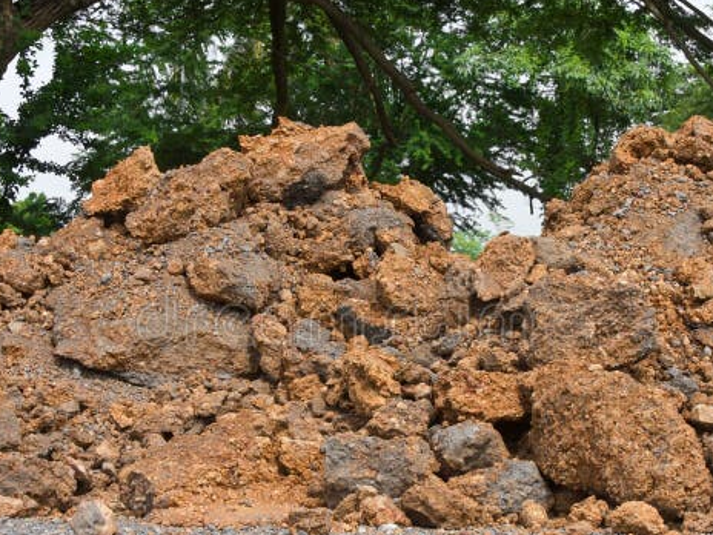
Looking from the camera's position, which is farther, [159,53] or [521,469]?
[159,53]

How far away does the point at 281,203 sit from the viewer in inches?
306

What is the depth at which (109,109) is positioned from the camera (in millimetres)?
11643

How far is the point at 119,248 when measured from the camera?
7592mm

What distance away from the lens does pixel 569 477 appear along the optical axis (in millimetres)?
5655

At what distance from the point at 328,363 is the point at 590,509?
1.80 metres

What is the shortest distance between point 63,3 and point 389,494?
7375 millimetres

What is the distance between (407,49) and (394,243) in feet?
30.8

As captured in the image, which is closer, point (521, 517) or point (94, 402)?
point (521, 517)

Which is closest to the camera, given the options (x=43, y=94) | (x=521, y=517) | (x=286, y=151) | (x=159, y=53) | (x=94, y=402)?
(x=521, y=517)

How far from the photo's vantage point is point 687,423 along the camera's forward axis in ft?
19.1

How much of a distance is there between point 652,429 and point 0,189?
7.35 meters

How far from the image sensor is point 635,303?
6334 millimetres

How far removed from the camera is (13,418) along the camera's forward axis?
6.23 meters

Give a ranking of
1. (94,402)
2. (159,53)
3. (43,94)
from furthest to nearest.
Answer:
(159,53), (43,94), (94,402)

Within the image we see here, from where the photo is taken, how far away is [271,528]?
17.9 ft

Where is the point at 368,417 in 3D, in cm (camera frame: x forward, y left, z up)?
(619, -6, -77)

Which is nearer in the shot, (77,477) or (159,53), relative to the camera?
(77,477)

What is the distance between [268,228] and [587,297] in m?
2.14

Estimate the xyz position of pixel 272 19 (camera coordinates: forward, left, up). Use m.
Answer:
(14.35, 0.98, 2.91)

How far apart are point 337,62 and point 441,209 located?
872cm

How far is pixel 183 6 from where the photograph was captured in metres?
14.6

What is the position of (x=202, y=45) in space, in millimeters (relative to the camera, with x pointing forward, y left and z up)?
(16098, 2032, 2920)
